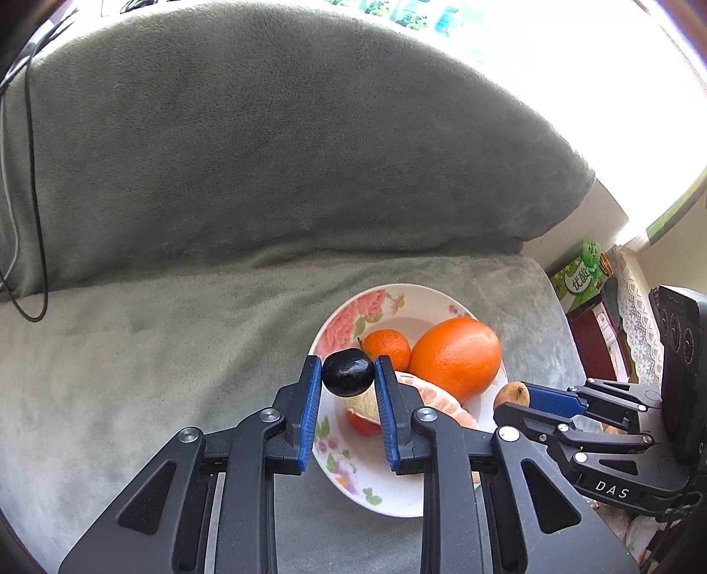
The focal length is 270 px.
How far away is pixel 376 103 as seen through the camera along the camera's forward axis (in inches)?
5.17

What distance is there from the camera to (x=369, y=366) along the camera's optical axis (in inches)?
4.52

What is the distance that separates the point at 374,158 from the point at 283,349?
15.1 cm

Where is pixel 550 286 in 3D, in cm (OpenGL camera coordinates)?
(32.2, 1.1, -34.7)

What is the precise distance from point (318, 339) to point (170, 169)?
144mm

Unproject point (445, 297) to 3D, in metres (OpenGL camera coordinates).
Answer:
(0.083, -0.004, -0.224)

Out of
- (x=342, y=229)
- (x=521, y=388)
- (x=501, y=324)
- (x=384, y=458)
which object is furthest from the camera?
(x=501, y=324)

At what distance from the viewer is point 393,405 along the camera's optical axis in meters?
0.083

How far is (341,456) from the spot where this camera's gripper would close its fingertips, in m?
0.069

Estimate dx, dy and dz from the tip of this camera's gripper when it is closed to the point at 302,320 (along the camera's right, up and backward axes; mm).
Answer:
(-35, 14, -74)

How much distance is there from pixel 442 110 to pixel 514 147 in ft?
0.302

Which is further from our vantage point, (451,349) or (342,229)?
(342,229)

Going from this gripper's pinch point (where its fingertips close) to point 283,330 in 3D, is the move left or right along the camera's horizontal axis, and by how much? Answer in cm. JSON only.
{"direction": "left", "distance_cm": 4.7}

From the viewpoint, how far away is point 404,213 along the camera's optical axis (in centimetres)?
23.9

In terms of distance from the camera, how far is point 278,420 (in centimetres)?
7.7

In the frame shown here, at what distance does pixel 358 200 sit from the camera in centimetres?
20.8

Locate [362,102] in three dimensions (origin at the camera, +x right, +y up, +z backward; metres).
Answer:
(0.008, 0.111, -0.130)

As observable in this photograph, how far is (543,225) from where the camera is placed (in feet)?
1.016

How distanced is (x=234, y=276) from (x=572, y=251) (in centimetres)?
76.6

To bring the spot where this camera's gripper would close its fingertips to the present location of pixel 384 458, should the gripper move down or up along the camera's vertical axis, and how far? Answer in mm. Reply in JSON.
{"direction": "down", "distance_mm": 82}

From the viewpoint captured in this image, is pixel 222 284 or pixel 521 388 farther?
pixel 222 284

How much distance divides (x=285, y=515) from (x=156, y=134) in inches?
9.73

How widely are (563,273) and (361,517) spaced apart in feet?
2.427

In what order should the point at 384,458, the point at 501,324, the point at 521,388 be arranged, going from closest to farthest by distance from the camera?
1. the point at 521,388
2. the point at 384,458
3. the point at 501,324

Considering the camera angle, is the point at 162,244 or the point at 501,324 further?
the point at 501,324

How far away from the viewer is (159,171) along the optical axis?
0.405ft

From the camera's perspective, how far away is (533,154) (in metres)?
0.191
